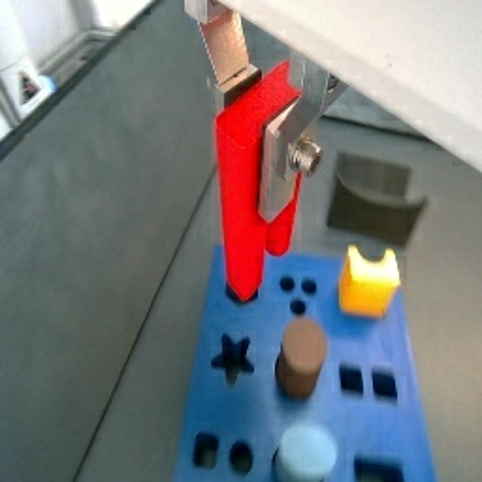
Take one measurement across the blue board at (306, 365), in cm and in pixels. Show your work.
Real size ≈ 22.7 cm
Opposite edges: (194, 365), (413, 365)
Size in pixels = 413 - 194 = 219 px
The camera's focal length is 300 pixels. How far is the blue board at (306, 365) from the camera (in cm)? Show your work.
Depth = focal length · real size / size in pixels = 300 · 22.7 / 219 = 31.1 cm
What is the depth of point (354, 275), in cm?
30.1
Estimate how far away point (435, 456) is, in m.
0.306
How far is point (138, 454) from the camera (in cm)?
31.5
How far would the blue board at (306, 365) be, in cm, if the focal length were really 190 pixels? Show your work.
Depth = focal length · real size / size in pixels = 190 · 22.7 / 219 = 19.7 cm
